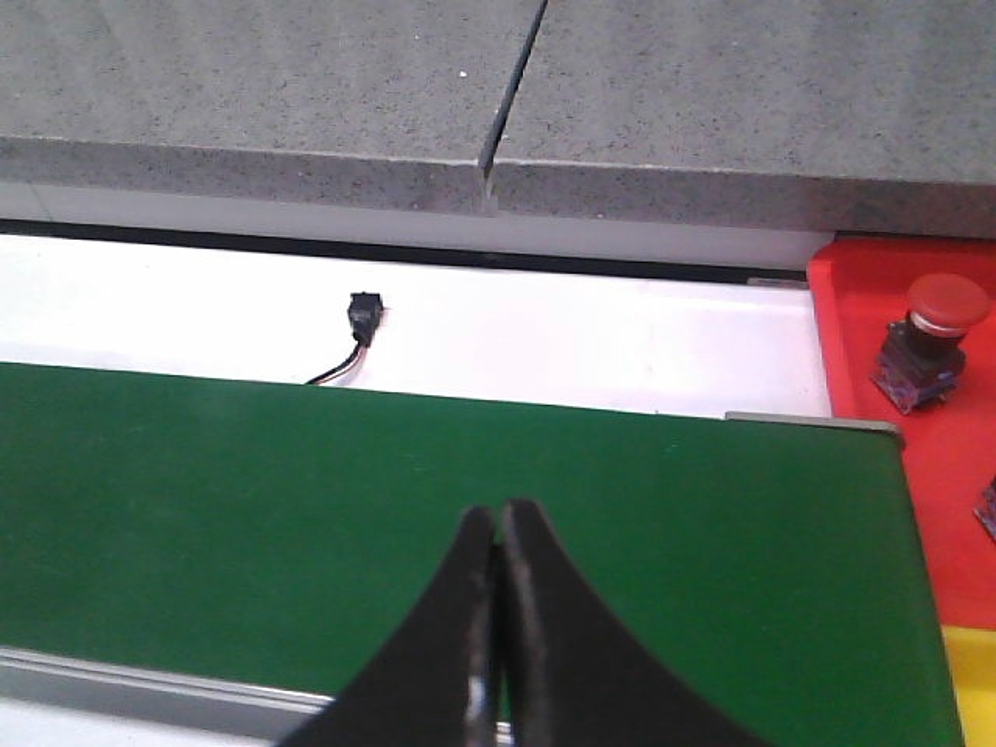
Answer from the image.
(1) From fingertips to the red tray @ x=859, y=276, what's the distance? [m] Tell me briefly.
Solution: Distance from the fingertips to the red tray: 0.447 meters.
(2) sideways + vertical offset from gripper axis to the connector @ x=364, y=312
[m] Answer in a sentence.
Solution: The alignment correction needed for the connector @ x=364, y=312 in the gripper's frame is 0.091 meters left and 0.079 meters down.
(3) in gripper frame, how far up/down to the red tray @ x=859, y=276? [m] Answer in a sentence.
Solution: The up/down offset of the red tray @ x=859, y=276 from the tool axis, in gripper coordinates, is 0.054 meters down.
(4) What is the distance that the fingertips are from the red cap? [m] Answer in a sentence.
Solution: The gap from the gripper tips to the red cap is around 0.359 meters.
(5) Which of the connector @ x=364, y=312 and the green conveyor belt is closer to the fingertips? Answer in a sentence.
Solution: Considering the green conveyor belt and the connector @ x=364, y=312, the one nearest the gripper tips turns out to be the green conveyor belt.
